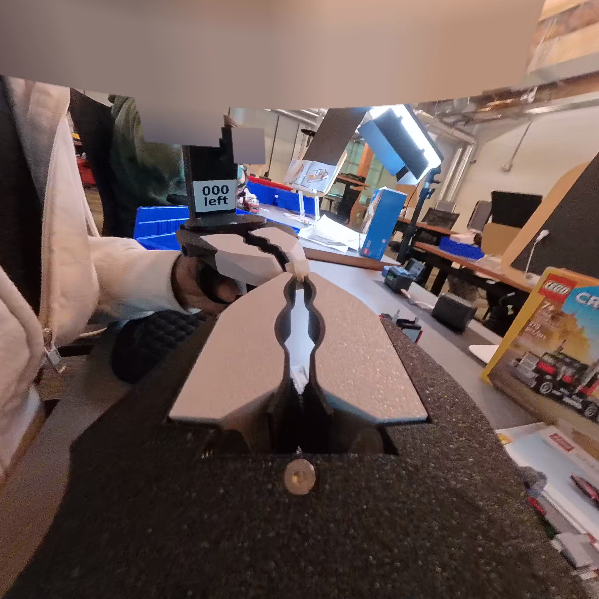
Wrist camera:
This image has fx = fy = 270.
The surface at (x=265, y=305) lies at roughly ten centimetres from the camera.
Measured from the camera, the closer of the surface at (x=315, y=147) and the surface at (x=598, y=104) is the surface at (x=315, y=147).
In this photo, of the surface at (x=144, y=268) and the surface at (x=401, y=363), the one closer to the camera is the surface at (x=401, y=363).
